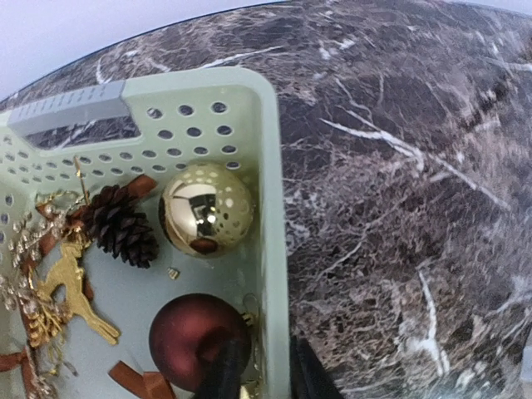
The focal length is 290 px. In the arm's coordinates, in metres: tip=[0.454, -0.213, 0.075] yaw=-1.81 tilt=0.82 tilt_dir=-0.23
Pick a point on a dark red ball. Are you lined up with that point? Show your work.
Dark red ball: at (194, 337)
Where the gripper would land if it went straight down: (265, 351)
Gap right in the image ≈ -0.029 m
Gap up in the image ≈ 0.004 m
Image right, in the arm's axes = (cos(yaw), sin(yaw)) = (cos(-1.81), sin(-1.81)) = (-0.237, -0.972)
Image up, in the arm's axes = (-sin(yaw), cos(yaw)) = (0.972, -0.237)
Move = gap right * image right + gap up * image up = -0.029 * (-0.237, -0.972) + 0.004 * (0.972, -0.237) = (0.011, 0.027) m
Goal = tip + move = (0.454, -0.213) + (0.011, 0.027) = (0.465, -0.186) m
Length of the move = sqrt(0.011^2 + 0.027^2) = 0.029 m
Lined up (within 0.02 m)? 0.029 >= 0.02, so no
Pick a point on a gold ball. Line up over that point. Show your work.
Gold ball: at (205, 208)
Where the gripper would land if it went straight down: (265, 351)
Gap right in the image ≈ -0.025 m
Gap up in the image ≈ 0.059 m
Image right, in the arm's axes = (cos(yaw), sin(yaw)) = (cos(-1.81), sin(-1.81)) = (-0.237, -0.972)
Image up, in the arm's axes = (-sin(yaw), cos(yaw)) = (0.972, -0.237)
Move = gap right * image right + gap up * image up = -0.025 * (-0.237, -0.972) + 0.059 * (0.972, -0.237) = (0.063, 0.010) m
Goal = tip + move = (0.454, -0.213) + (0.063, 0.010) = (0.517, -0.203) m
Length of the move = sqrt(0.063^2 + 0.010^2) = 0.064 m
Lined up before moving (within 0.02 m)? 0.064 >= 0.02, so no
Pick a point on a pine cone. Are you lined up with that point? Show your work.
Pine cone: at (121, 224)
Where the gripper would land if it went straight down: (265, 351)
Gap right in the image ≈ -0.077 m
Gap up in the image ≈ 0.058 m
Image right, in the arm's axes = (cos(yaw), sin(yaw)) = (cos(-1.81), sin(-1.81)) = (-0.237, -0.972)
Image up, in the arm's axes = (-sin(yaw), cos(yaw)) = (0.972, -0.237)
Move = gap right * image right + gap up * image up = -0.077 * (-0.237, -0.972) + 0.058 * (0.972, -0.237) = (0.075, 0.061) m
Goal = tip + move = (0.454, -0.213) + (0.075, 0.061) = (0.529, -0.152) m
Length of the move = sqrt(0.075^2 + 0.061^2) = 0.097 m
Lined up (within 0.02 m)? 0.097 >= 0.02, so no
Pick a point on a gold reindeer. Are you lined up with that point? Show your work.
Gold reindeer: at (71, 287)
Where the gripper would land if it went straight down: (265, 351)
Gap right in the image ≈ -0.125 m
Gap up in the image ≈ 0.023 m
Image right, in the arm's axes = (cos(yaw), sin(yaw)) = (cos(-1.81), sin(-1.81)) = (-0.237, -0.972)
Image up, in the arm's axes = (-sin(yaw), cos(yaw)) = (0.972, -0.237)
Move = gap right * image right + gap up * image up = -0.125 * (-0.237, -0.972) + 0.023 * (0.972, -0.237) = (0.052, 0.116) m
Goal = tip + move = (0.454, -0.213) + (0.052, 0.116) = (0.506, -0.097) m
Length of the move = sqrt(0.052^2 + 0.116^2) = 0.127 m
Lined up (within 0.02 m)? 0.127 >= 0.02, so no
